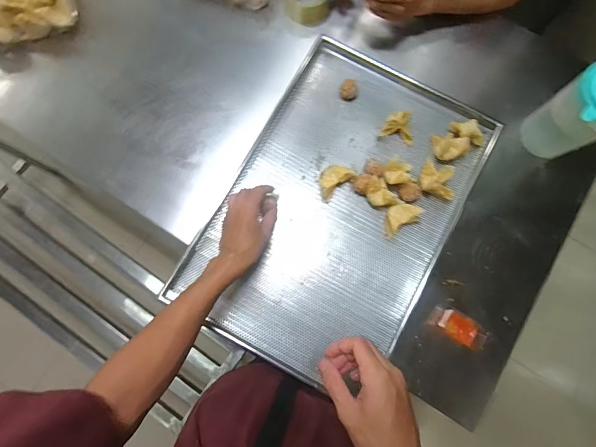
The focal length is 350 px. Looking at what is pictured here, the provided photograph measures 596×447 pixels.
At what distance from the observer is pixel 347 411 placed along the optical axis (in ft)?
1.256

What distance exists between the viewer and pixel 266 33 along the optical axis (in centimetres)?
82.2

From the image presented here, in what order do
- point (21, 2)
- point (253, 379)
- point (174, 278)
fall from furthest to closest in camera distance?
point (21, 2), point (174, 278), point (253, 379)

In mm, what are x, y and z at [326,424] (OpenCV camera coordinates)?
(40, 278, 483)

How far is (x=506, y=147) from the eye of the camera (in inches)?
30.13

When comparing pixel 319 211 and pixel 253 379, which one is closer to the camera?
pixel 253 379

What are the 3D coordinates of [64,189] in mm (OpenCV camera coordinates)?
(-1061, -154, 1591)

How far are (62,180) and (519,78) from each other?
2.145 metres

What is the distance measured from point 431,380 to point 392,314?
0.551 ft

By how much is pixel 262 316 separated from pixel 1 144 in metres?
1.291

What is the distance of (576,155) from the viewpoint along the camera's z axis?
666 millimetres

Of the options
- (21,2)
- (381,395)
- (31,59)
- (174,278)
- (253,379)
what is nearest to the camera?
(381,395)

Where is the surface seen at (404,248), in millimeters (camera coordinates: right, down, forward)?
(205, 48, 675)

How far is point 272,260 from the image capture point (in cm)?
68.5

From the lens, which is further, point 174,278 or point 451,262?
point 451,262

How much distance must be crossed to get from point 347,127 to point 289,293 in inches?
14.16

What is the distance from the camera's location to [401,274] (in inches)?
26.18

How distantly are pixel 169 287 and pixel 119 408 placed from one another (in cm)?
24.8

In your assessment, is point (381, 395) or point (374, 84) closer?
point (381, 395)

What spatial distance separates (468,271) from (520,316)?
0.402ft

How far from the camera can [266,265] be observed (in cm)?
68.1

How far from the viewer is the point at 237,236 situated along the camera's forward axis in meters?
0.551

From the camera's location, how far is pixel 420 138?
710mm
